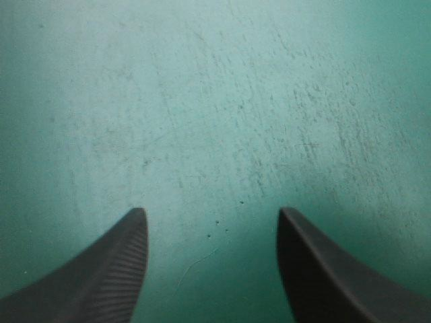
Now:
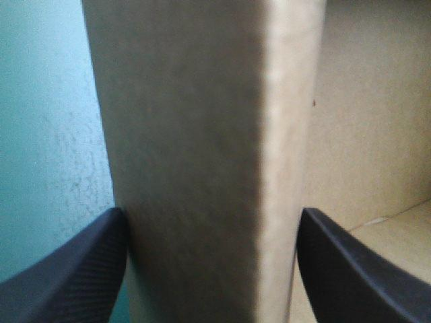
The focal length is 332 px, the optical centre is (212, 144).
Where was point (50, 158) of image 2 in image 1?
out of view
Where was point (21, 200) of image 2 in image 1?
out of view
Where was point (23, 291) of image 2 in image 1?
on the gripper
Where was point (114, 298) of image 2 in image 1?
on the gripper
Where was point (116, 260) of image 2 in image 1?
on the gripper
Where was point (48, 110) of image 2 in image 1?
out of view
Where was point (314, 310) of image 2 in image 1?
on the gripper
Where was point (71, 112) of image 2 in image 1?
out of view
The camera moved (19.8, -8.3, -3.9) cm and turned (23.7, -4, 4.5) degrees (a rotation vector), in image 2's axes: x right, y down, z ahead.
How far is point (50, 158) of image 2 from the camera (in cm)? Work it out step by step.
Same point in image 1: out of view, so can't triangulate
Depth by eye ≈ 49.3 cm
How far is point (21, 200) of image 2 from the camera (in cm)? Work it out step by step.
Same point in image 1: out of view, so can't triangulate
Depth by eye ≈ 42.7 cm
